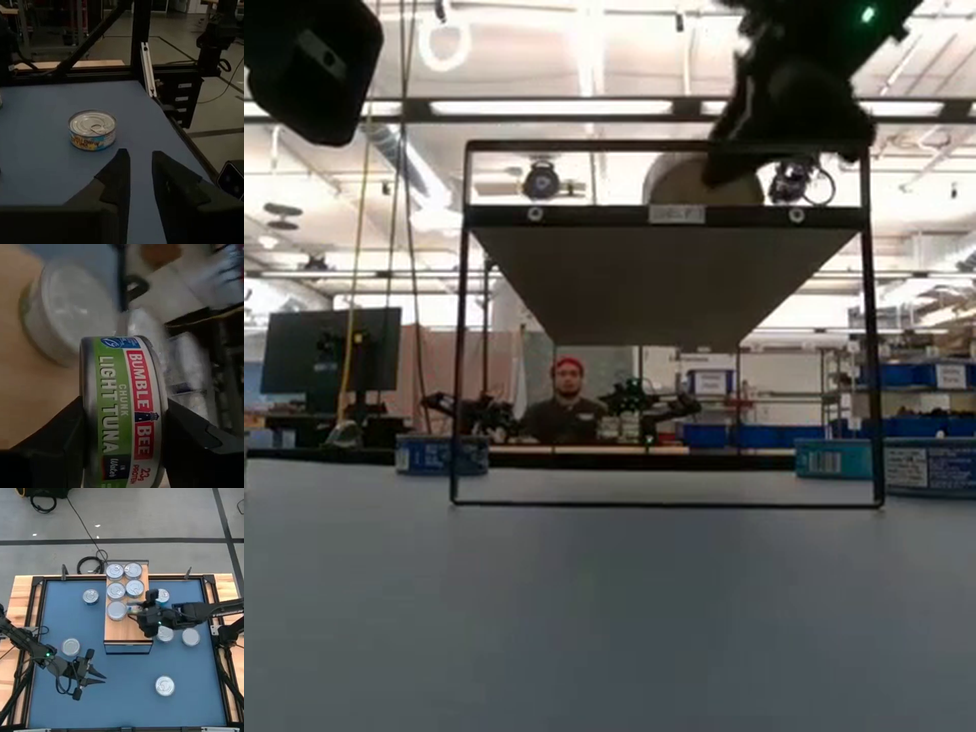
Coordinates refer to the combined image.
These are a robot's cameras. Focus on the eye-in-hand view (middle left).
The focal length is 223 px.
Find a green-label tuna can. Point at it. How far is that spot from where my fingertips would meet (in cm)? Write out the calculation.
Where the fingertips would meet: at (118, 405), depth ≈ 10.9 cm
Green-label tuna can: at (124, 407), depth ≈ 8.3 cm
Forward = object depth - fingertip depth = 8.3 - 10.9 = -2.6 cm
Right of the fingertips ≈ 0.0 cm
Down from the fingertips ≈ -0.4 cm
Total distance = √(forward² + right² + down²) = √((-2.6)² + 0.0² + (-0.4)²) = 2.6 cm
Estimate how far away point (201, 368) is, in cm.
33.6
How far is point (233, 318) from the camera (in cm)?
263.2
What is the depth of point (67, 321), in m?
0.158
